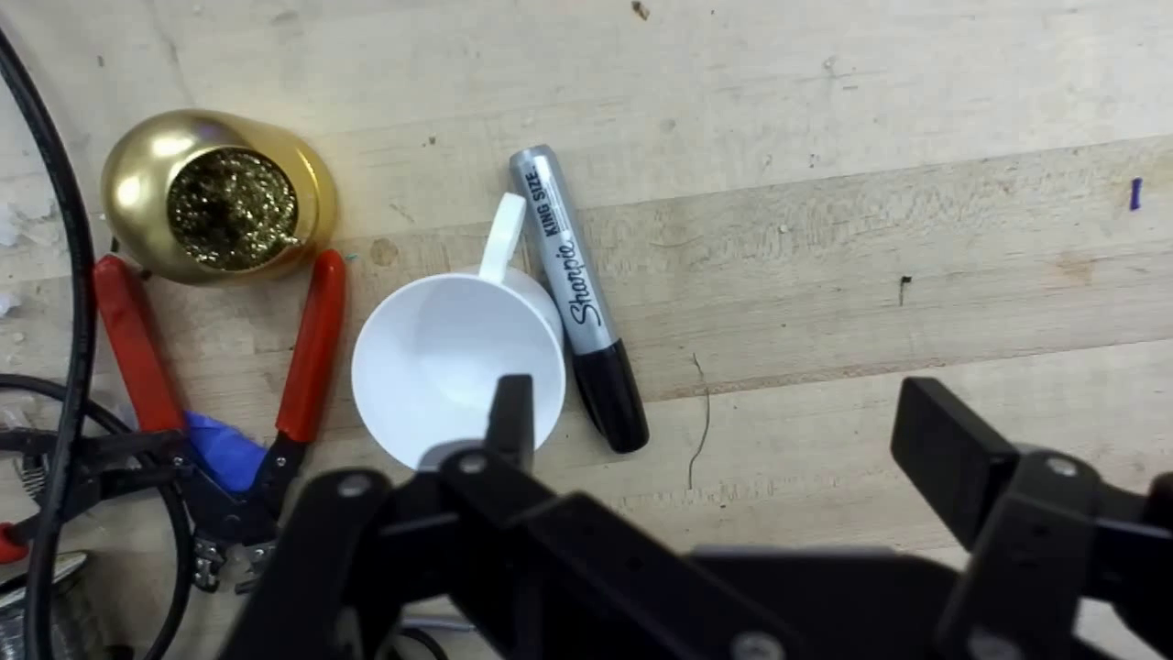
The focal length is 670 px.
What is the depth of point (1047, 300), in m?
0.308
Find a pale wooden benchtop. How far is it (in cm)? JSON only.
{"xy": [871, 92], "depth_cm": 29.1}
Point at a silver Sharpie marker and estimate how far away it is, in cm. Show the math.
Position in the image: (573, 275)
Edge pixels: (526, 148), (630, 451)
Size in the image = √((630 - 526)² + (451 - 148)²) = 320 px
Physical size ≈ 13.8 cm
Depth = focal length · physical size / size in the image = 670 · 13.8 / 320 = 28.9 cm
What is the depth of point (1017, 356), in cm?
31.3
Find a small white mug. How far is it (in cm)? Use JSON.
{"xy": [439, 338], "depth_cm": 29.7}
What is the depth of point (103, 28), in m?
0.285
